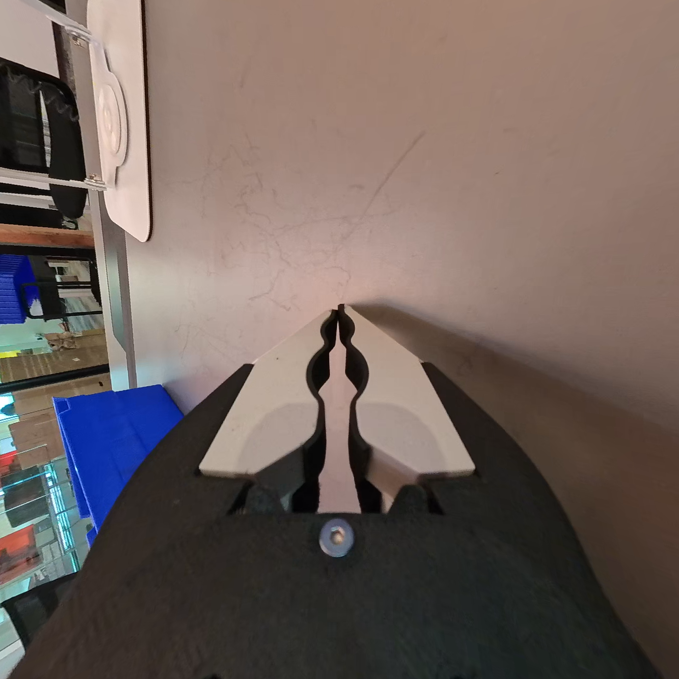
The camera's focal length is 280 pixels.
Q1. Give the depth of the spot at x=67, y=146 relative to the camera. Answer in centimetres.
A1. 132.1 cm

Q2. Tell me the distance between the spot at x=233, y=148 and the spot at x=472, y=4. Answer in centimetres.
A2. 15.3 cm

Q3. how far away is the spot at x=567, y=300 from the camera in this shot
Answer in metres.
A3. 0.092 m

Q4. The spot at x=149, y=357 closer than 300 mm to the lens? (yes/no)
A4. no

